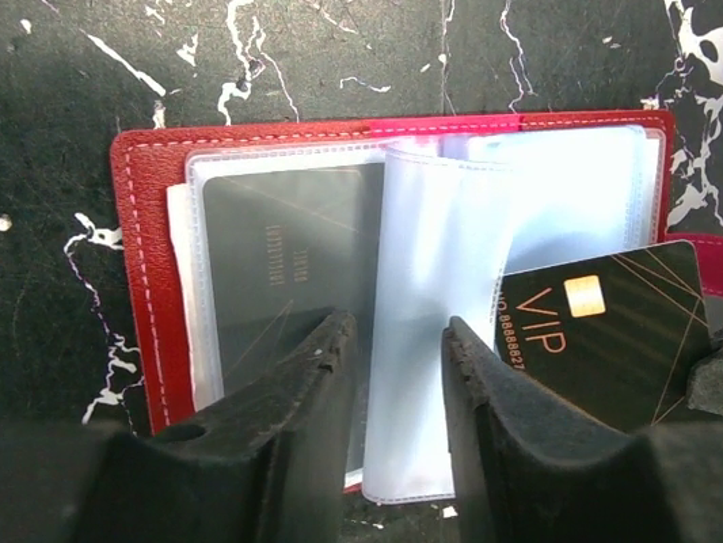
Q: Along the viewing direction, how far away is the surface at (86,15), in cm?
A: It's about 12 centimetres away.
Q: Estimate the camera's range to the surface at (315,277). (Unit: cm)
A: That's 14 centimetres.
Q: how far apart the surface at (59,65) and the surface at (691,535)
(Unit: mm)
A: Roughly 129 millimetres.
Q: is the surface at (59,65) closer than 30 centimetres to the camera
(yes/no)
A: yes
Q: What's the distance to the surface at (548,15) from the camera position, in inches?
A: It's roughly 6 inches from the lens.
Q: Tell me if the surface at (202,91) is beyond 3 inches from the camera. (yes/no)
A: yes
